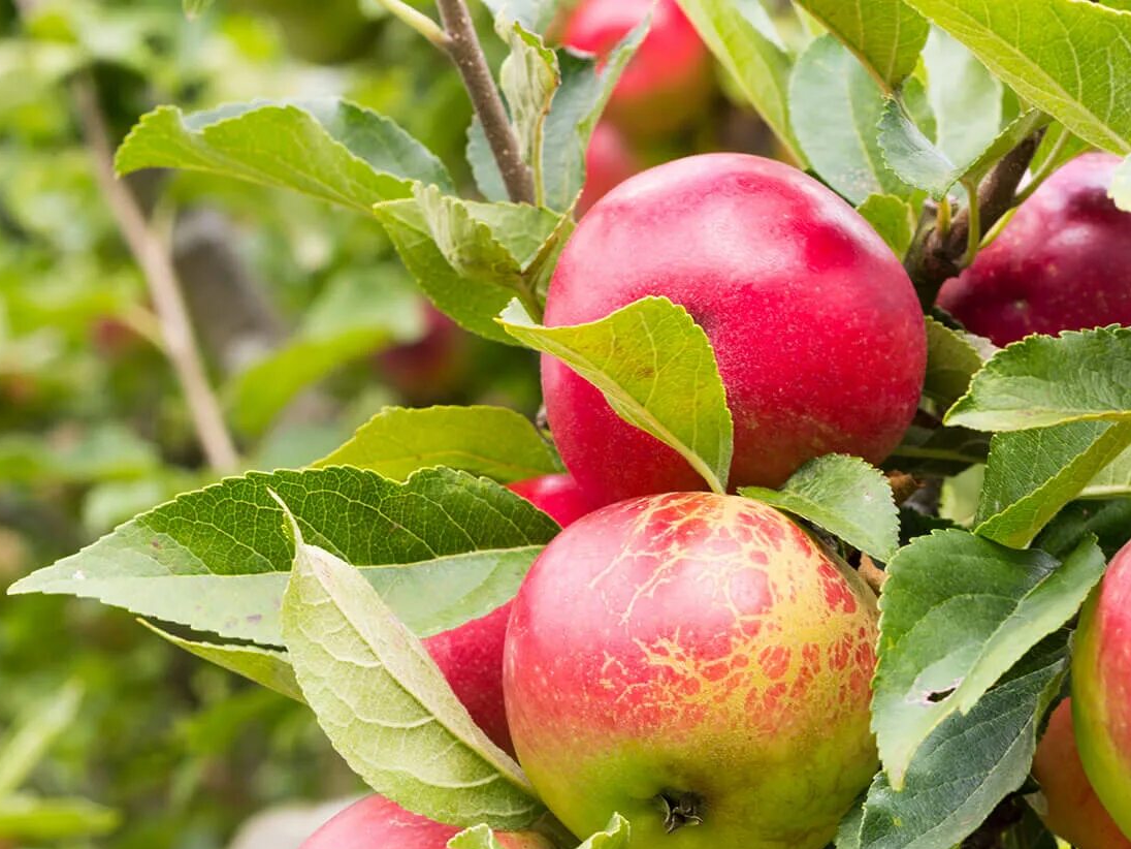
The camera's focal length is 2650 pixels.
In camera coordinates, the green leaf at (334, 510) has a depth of 47.4 centimetres.
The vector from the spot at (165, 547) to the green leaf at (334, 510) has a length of 3.0 centimetres.
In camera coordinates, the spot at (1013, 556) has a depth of 44.8 centimetres.
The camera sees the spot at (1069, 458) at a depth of 44.7 centimetres.
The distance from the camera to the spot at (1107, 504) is 47.2 centimetres.
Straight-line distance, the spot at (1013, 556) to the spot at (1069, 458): 1.9 centimetres.
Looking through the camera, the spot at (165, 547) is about 46.7 centimetres away.
